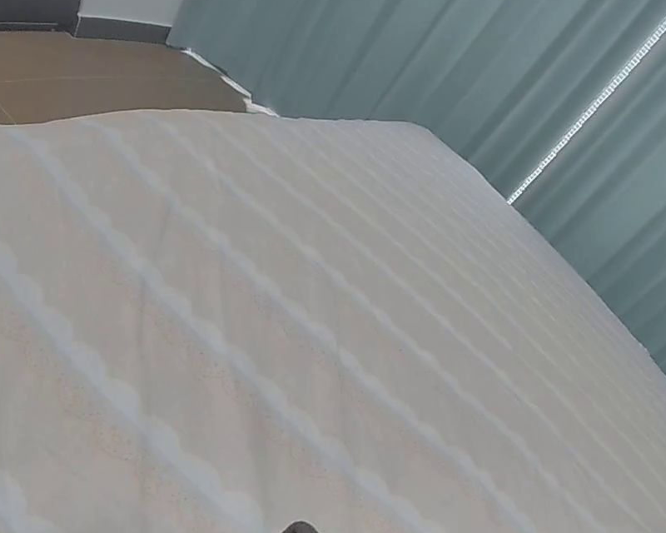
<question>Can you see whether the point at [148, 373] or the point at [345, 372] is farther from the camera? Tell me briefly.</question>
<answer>The more distant is the point at [345, 372].</answer>
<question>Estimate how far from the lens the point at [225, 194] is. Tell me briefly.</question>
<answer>Around 40.6 cm.</answer>
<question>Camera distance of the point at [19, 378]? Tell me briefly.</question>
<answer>18.0 cm, roughly.</answer>
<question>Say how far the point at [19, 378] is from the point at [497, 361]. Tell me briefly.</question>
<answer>Looks like 44.9 cm.</answer>
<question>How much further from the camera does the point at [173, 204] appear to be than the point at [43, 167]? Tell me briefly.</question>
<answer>About 6.0 cm.</answer>
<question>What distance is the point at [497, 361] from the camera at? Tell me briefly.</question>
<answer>About 46.4 cm from the camera.</answer>
